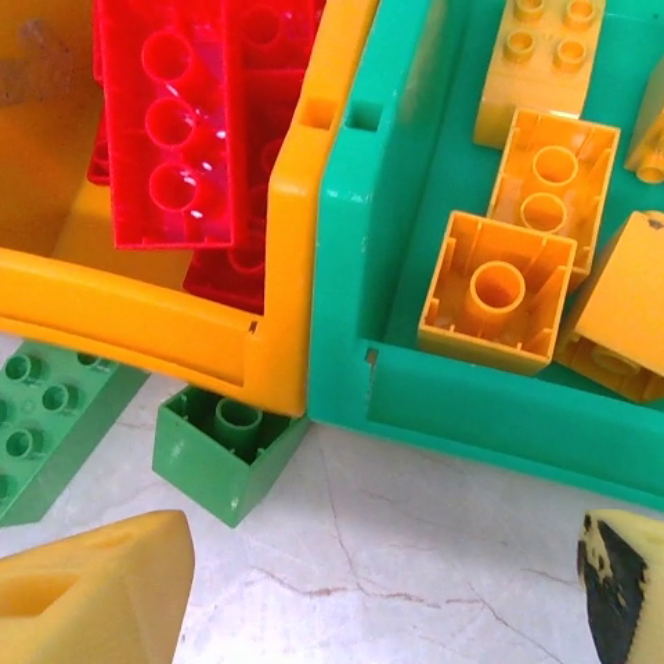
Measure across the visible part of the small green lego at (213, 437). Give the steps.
Actual size ≈ 4.0 cm
Edge pixels: (162, 405), (278, 479)
Size in pixels = √((278 − 162)² + (479 − 405)²) = 138 px
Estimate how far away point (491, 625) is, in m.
0.154
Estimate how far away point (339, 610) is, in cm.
15.9
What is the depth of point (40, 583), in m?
0.070
